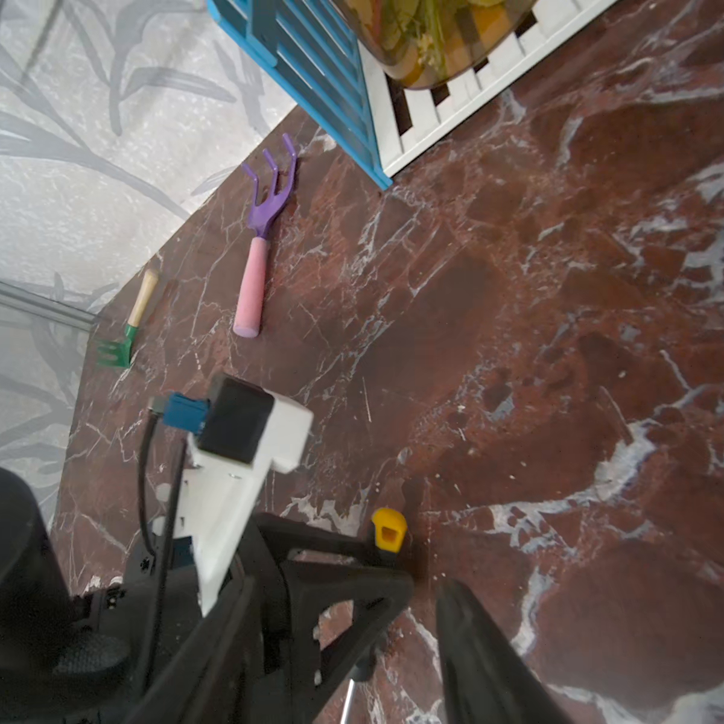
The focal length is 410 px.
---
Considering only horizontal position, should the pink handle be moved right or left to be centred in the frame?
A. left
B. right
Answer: B. right
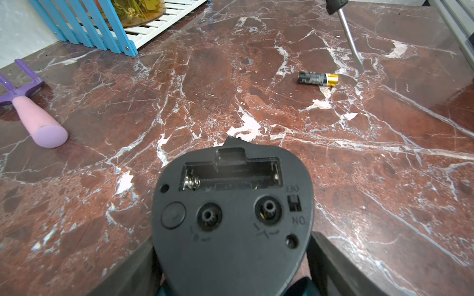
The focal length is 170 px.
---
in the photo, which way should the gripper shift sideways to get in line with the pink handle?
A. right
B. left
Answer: B. left
